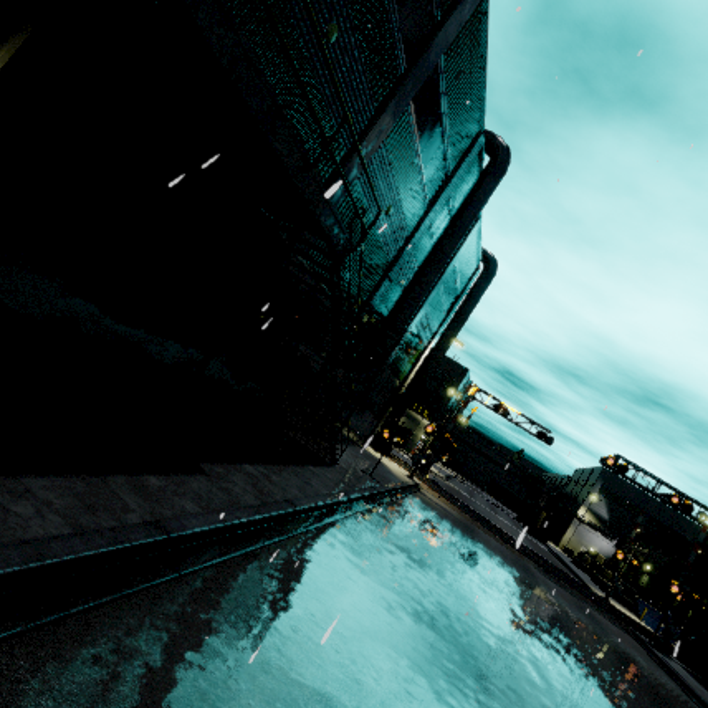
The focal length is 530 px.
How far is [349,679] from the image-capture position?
679 centimetres

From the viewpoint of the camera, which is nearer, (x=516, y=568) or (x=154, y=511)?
(x=154, y=511)

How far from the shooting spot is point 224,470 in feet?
35.1

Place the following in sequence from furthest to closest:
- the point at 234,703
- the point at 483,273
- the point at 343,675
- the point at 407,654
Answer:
1. the point at 483,273
2. the point at 407,654
3. the point at 343,675
4. the point at 234,703

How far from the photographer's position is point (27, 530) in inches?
198

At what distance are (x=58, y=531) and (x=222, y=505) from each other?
3651mm

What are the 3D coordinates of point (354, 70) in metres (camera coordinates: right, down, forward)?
(0.03, -6.83, 12.27)

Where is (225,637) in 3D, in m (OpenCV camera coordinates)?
(-1.38, 3.04, 5.95)

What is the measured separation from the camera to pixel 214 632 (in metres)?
5.91

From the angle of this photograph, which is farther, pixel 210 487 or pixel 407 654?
pixel 210 487

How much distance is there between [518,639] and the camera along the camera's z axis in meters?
14.1

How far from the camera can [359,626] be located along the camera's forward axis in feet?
27.9

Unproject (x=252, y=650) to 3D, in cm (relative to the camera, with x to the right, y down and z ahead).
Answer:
(-111, 322, 604)

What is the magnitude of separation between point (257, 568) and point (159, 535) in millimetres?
2128

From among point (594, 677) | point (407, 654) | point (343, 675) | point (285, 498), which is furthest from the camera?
point (594, 677)

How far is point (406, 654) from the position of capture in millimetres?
8597

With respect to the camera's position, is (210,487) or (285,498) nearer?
(210,487)

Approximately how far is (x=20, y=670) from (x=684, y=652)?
42.0 m

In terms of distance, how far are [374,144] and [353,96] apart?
1.96 m

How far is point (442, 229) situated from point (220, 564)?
841 inches

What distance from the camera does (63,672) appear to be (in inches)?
166

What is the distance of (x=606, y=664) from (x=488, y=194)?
60.7 ft

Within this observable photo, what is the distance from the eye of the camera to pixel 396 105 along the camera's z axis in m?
14.4
